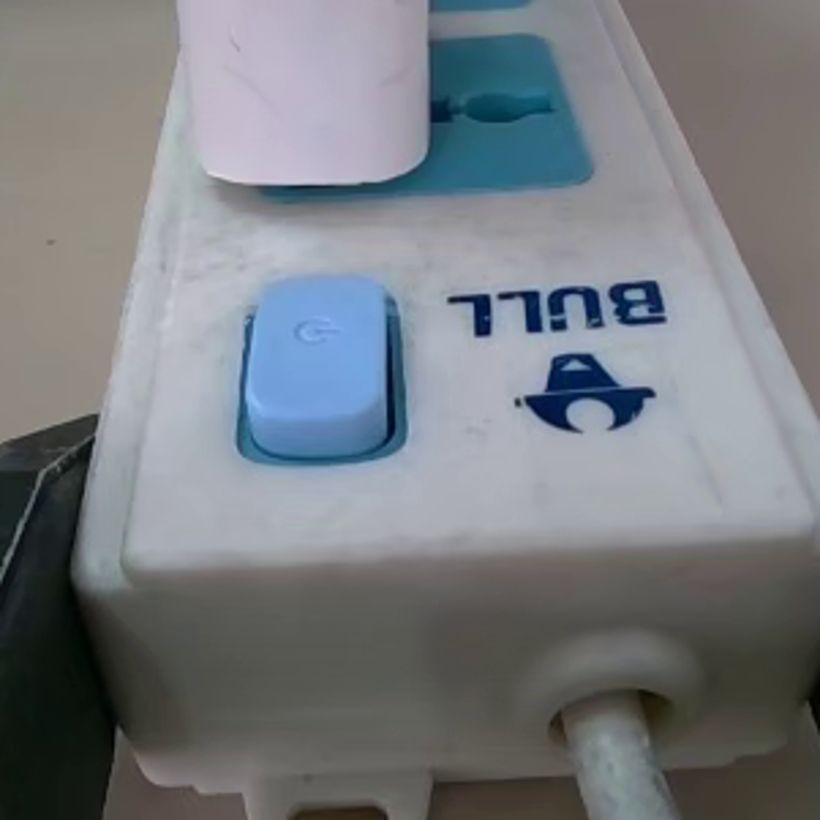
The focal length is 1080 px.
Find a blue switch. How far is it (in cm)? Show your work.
Pixel: (314, 401)
Edge pixels: (246, 367), (388, 367)
Span in the image = 388 - 246 = 142 px
Real span ≈ 1.0 cm
Depth = focal length * real span / span in the image = 1080 * 1.0 / 142 = 7.6 cm
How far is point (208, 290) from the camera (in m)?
0.09
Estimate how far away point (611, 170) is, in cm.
10.1
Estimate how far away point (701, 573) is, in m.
0.07
